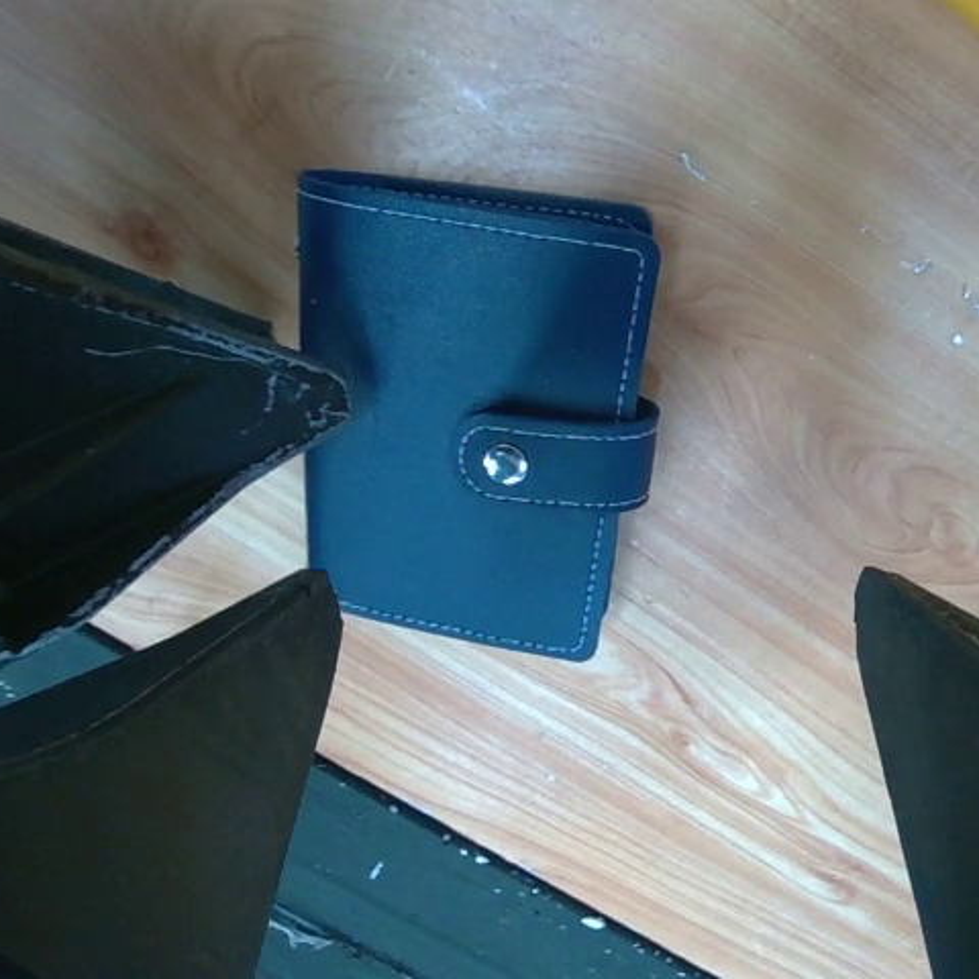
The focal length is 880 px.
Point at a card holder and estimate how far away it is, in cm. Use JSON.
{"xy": [480, 286], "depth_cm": 17.8}
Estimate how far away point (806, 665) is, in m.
0.229
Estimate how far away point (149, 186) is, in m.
0.195
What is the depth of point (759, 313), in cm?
19.1
